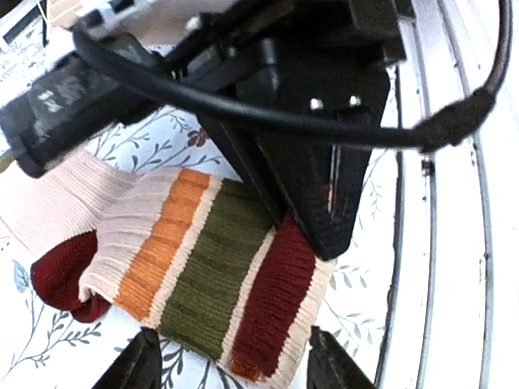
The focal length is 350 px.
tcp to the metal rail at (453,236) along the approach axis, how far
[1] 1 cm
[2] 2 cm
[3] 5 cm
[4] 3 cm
3
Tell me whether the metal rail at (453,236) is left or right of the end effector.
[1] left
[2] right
2
